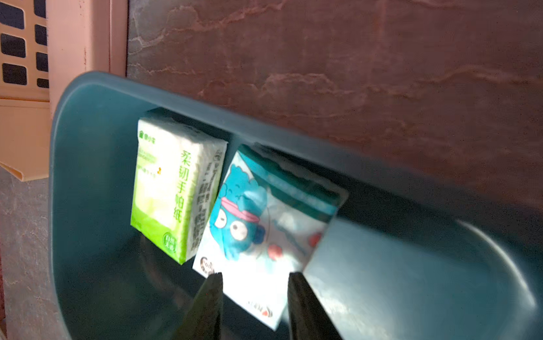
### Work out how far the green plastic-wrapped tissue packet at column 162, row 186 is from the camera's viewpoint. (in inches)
~5 in

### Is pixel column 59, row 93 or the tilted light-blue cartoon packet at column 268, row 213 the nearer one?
The tilted light-blue cartoon packet at column 268, row 213

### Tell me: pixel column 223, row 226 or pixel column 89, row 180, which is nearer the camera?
Pixel column 223, row 226

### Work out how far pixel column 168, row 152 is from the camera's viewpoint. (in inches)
~5 in

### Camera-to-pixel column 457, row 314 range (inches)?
~4 in

